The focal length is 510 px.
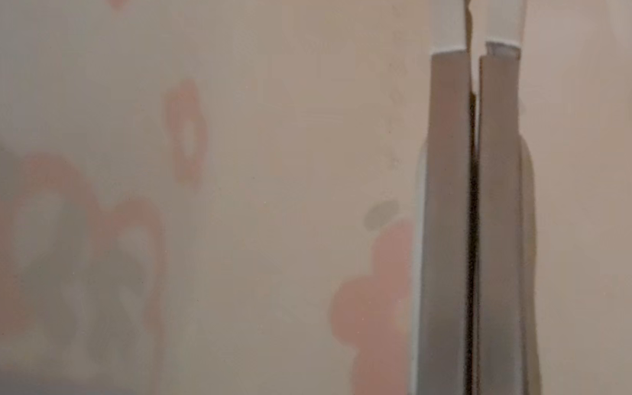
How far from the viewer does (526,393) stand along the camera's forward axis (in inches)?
2.79

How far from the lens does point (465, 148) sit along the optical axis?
81 mm

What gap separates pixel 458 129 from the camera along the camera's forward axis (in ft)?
0.269

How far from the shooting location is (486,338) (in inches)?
2.93

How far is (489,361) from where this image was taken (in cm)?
7.4

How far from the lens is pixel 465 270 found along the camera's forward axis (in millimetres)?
78

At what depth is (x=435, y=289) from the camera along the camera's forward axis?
3.07 inches

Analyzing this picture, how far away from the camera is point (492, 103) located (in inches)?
3.21
